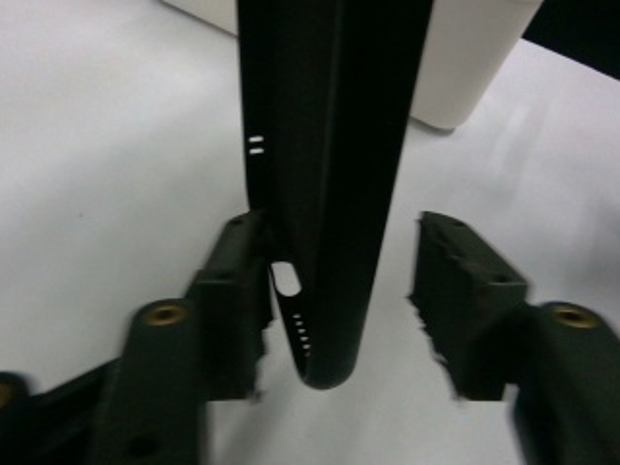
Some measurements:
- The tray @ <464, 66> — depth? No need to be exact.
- Around 24 cm.
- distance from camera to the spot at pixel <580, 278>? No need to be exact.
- Around 22 cm.
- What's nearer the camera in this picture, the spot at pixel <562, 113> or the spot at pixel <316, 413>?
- The spot at pixel <316, 413>.
